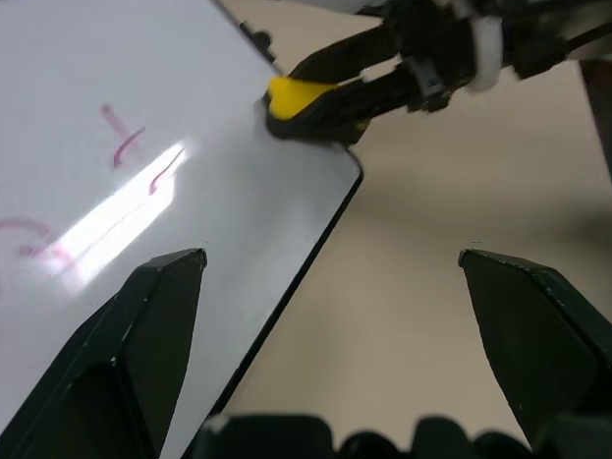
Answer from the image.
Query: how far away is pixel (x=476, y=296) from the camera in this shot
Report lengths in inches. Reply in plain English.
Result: Pixel (x=476, y=296) sits 3.8 in from the camera.
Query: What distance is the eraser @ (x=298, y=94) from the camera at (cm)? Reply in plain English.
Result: The eraser @ (x=298, y=94) sits 24.1 cm from the camera.
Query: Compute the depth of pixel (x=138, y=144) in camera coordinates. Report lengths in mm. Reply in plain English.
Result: The camera sees pixel (x=138, y=144) at a depth of 185 mm.
